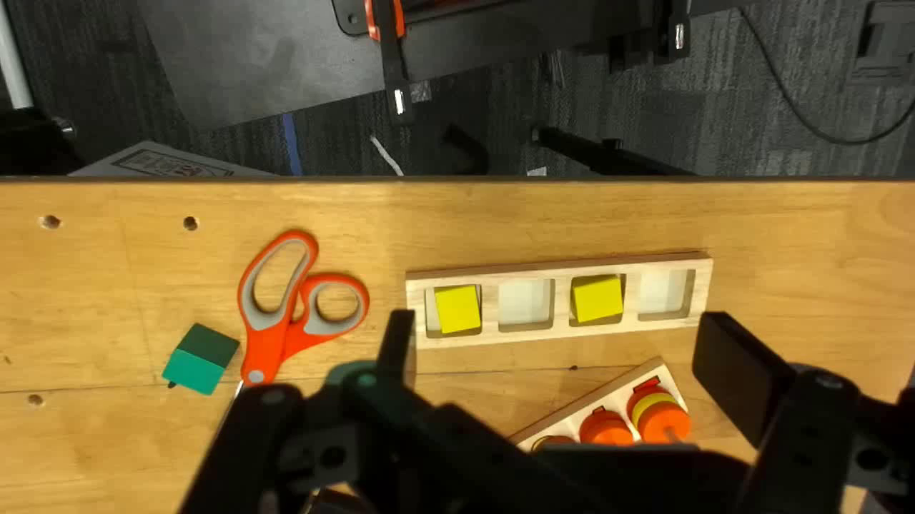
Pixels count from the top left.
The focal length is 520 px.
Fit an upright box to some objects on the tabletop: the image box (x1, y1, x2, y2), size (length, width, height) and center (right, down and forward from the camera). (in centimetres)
- green cube: [162, 323, 239, 395]; [3.2, 2.6, 3.3]; [-16.6, 6.6, 34.4] cm

